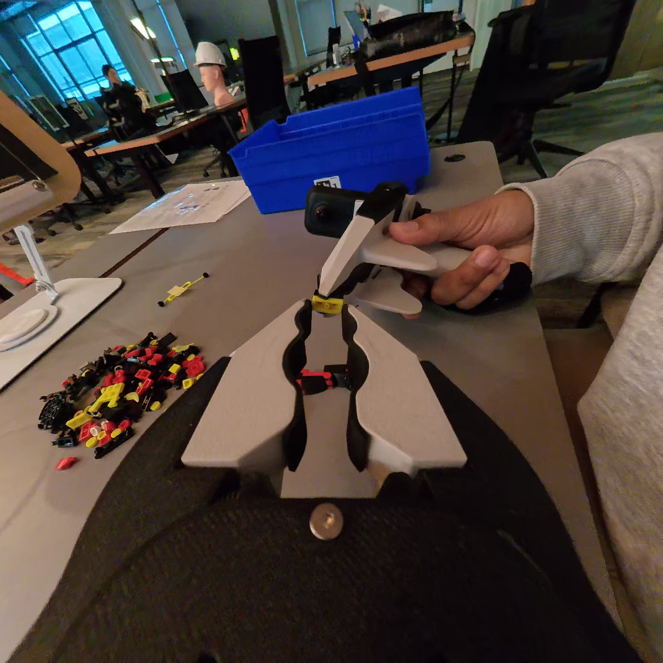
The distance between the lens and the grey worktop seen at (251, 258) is 39.1cm.
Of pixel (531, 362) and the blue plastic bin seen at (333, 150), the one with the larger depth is the blue plastic bin seen at (333, 150).
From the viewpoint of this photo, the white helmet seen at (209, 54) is 218.3cm away.
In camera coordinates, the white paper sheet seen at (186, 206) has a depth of 61.7cm.
